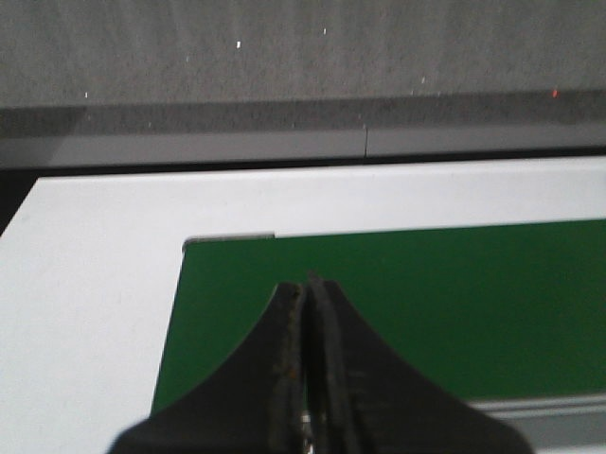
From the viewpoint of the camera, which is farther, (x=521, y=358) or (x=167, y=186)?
(x=167, y=186)

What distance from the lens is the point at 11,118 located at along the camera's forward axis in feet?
1.784

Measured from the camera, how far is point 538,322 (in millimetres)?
330

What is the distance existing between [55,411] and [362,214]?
33.9cm

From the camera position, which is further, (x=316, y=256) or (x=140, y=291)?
(x=140, y=291)

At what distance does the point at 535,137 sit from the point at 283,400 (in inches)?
23.30

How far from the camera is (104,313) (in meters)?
0.430

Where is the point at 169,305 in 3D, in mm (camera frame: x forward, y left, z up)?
(435, 126, -93)

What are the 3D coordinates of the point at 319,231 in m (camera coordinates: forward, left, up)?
(0.504, -0.017, -0.028)

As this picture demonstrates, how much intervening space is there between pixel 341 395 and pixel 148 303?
401 mm

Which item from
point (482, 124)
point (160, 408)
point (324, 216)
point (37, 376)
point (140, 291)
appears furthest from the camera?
point (482, 124)

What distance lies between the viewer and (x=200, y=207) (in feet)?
1.770

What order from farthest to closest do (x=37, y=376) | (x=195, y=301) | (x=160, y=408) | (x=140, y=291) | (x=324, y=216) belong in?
(x=324, y=216) → (x=140, y=291) → (x=37, y=376) → (x=195, y=301) → (x=160, y=408)

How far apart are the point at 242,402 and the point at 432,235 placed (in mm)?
351

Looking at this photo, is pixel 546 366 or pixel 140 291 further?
pixel 140 291

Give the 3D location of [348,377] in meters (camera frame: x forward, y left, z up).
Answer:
(0.073, -0.007, -0.027)

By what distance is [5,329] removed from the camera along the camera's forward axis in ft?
1.375

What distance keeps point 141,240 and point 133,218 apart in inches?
1.64

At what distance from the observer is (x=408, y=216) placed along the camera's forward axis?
20.34 inches

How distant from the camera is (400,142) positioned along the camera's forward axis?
0.576 m

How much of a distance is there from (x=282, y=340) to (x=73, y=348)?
0.383 metres

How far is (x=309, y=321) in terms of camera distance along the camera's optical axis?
11.5 cm

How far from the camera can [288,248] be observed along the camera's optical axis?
0.392 meters
